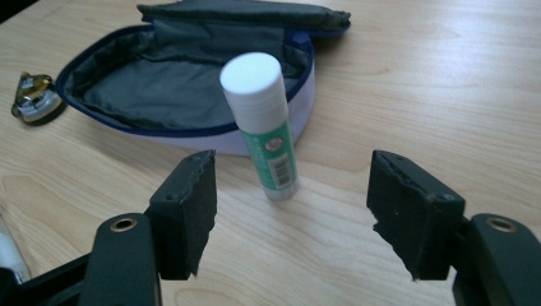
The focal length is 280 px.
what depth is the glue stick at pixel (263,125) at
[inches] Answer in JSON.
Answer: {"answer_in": 4.8}
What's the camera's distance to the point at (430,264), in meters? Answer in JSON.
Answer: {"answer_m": 0.073}
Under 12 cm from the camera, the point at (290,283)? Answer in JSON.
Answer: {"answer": false}
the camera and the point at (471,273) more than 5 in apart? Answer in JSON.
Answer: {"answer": false}
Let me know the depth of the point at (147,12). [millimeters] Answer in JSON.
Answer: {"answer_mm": 285}
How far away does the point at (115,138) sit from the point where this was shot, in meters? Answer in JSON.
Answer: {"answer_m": 0.245}
